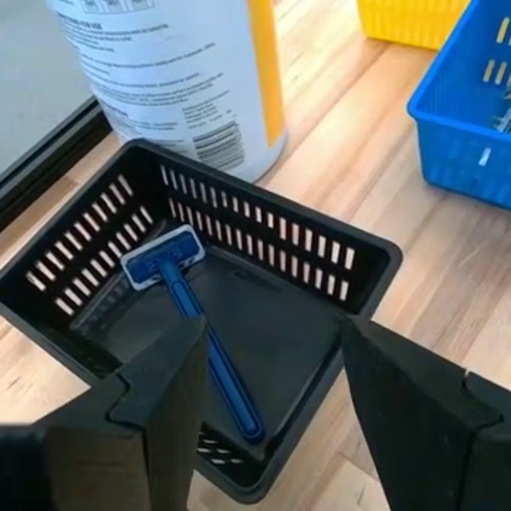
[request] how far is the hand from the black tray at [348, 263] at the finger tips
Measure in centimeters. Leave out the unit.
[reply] 10.4
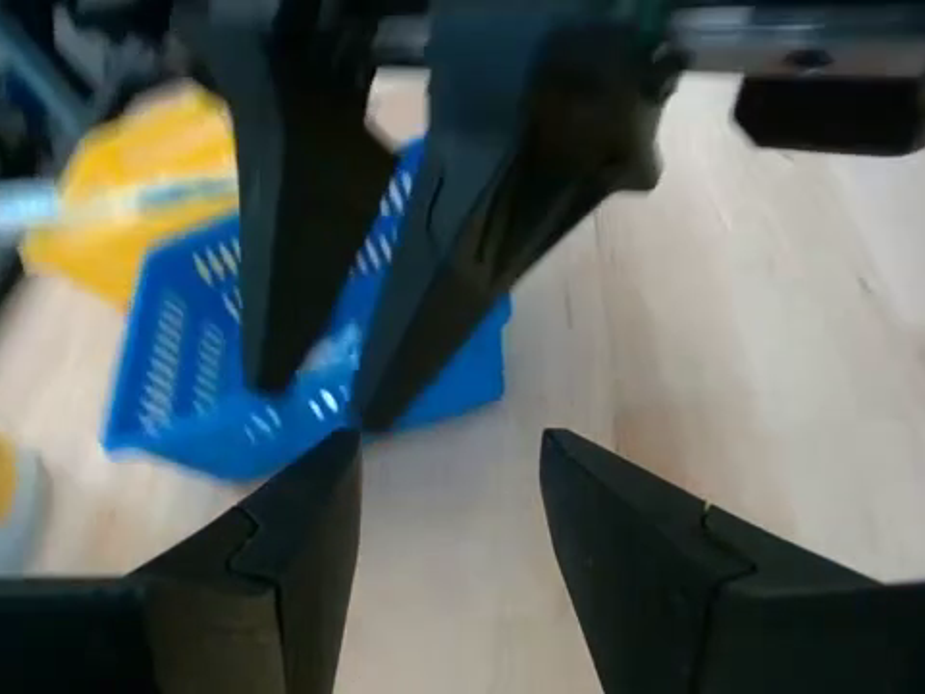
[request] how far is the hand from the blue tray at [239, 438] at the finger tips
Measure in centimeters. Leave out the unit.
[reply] 13.8
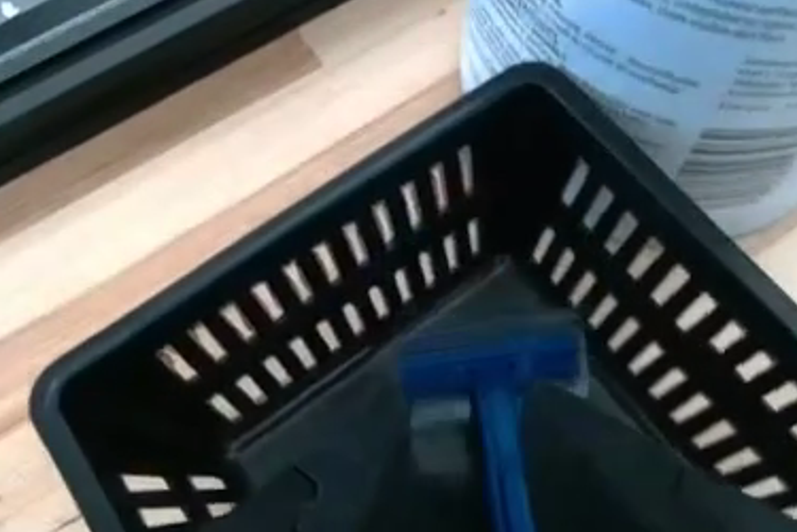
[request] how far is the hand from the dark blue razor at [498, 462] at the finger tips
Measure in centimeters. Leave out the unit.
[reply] 3.6
